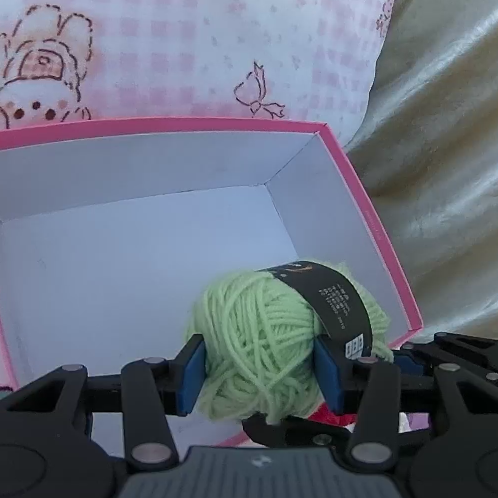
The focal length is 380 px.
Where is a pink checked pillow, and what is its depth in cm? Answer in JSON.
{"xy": [260, 43], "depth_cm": 31.6}
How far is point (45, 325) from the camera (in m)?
0.241
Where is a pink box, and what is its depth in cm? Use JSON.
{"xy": [109, 222], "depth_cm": 29.9}
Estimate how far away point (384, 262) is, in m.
0.308
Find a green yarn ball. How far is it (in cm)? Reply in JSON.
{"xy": [257, 327], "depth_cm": 14.0}
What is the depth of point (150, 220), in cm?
32.0
